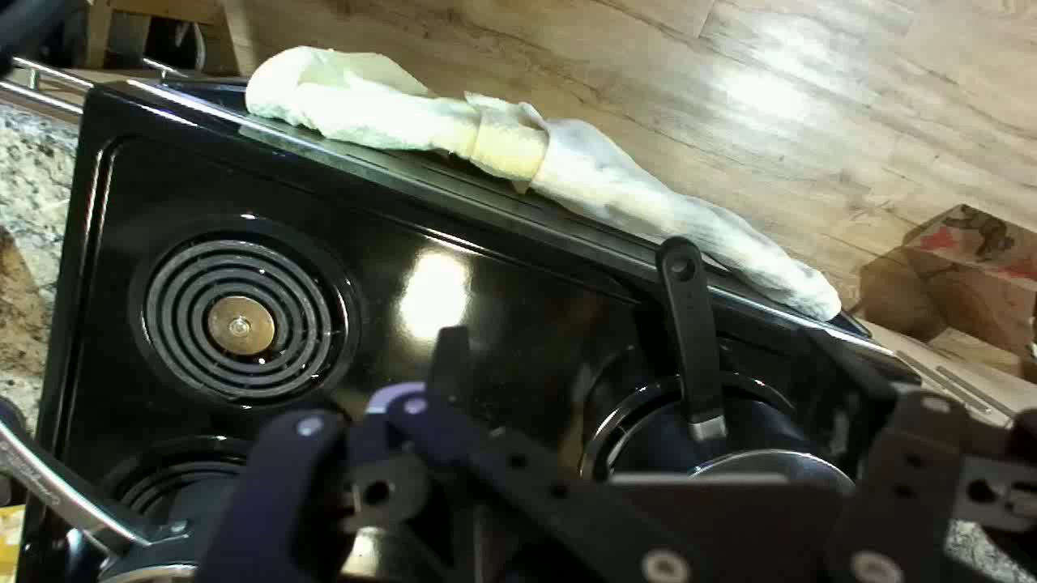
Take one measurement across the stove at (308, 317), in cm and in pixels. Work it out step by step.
Real size ≈ 46.7 cm
Opposite edges: (59, 282), (615, 362)
Size in pixels = √((615 − 59)² + (362 − 282)²) = 562 px
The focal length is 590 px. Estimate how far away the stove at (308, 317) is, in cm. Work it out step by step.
Depth = focal length × real size / size in pixels = 590 × 46.7 / 562 = 49.0 cm
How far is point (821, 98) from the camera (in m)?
1.394
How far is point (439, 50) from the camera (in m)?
1.275
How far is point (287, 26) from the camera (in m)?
1.226
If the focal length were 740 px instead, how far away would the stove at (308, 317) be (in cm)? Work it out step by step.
Depth = focal length × real size / size in pixels = 740 × 46.7 / 562 = 61.5 cm
